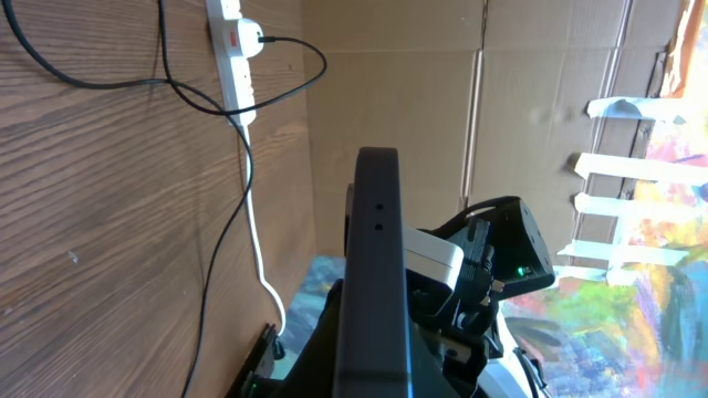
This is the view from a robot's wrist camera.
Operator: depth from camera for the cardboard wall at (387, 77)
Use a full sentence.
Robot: Measured from the camera, the cardboard wall at (387, 77) is 917 millimeters away.
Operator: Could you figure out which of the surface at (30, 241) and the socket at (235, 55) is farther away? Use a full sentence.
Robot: As for the surface at (30, 241) and the socket at (235, 55), the farther away is the socket at (235, 55).
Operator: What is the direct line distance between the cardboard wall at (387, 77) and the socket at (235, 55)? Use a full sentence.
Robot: From the cardboard wall at (387, 77) to the socket at (235, 55) it is 497 millimeters.
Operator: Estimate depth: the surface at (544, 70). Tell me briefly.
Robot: The surface at (544, 70) sits 856 millimeters from the camera.
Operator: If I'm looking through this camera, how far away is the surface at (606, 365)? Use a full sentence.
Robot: Measured from the camera, the surface at (606, 365) is 1116 millimeters away.
